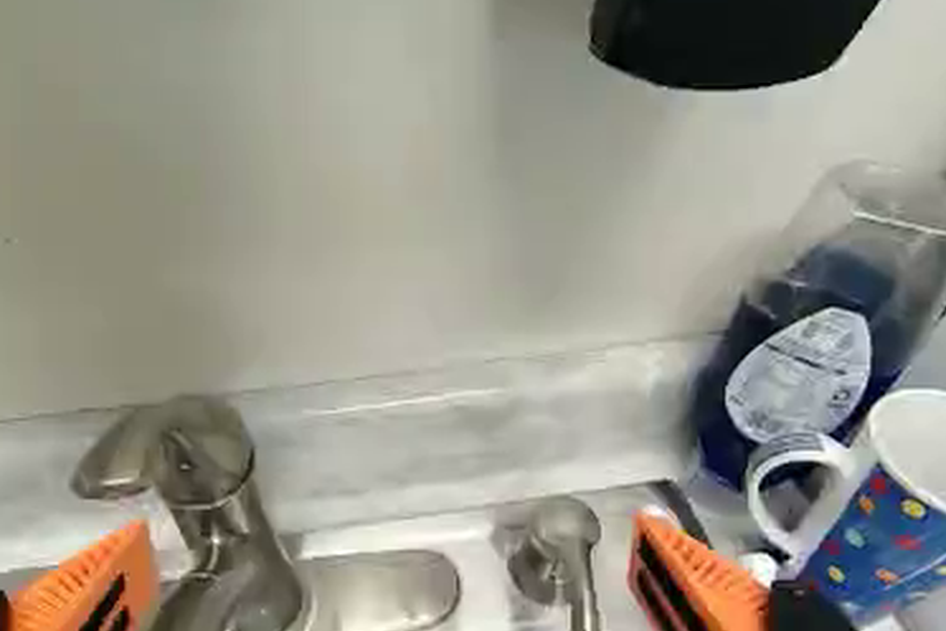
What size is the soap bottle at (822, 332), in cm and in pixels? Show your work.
True size ≈ 21.1 cm
Opposite edges: (723, 481), (927, 175)
Apparent size = sqrt((927 - 723)^2 + (481 - 175)^2) = 368 px
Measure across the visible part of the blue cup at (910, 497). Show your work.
True size ≈ 9.8 cm
Opposite edges: (874, 408), (945, 584)
Apparent size = sqrt((945 - 874)^2 + (584 - 408)^2) = 190 px
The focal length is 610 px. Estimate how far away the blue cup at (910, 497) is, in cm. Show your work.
Depth = focal length * true size / apparent size = 610 * 9.8 / 190 = 31.5 cm
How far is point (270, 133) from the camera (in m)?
0.277
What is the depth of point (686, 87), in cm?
19.2
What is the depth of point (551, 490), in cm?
45.9
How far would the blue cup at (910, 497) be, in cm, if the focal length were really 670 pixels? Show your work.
Depth = focal length * true size / apparent size = 670 * 9.8 / 190 = 34.6 cm
